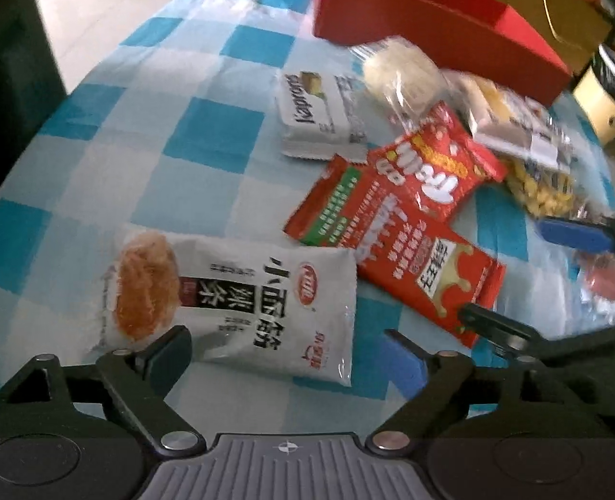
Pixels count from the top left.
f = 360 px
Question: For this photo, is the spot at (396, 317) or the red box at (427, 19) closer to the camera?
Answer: spot at (396, 317)

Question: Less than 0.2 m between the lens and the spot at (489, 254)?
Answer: no

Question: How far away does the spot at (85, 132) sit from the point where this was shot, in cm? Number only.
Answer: 20.9

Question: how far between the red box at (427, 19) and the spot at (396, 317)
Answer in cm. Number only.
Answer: 25.6

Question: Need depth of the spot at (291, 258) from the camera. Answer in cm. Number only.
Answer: 18.6

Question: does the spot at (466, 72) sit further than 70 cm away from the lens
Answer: no

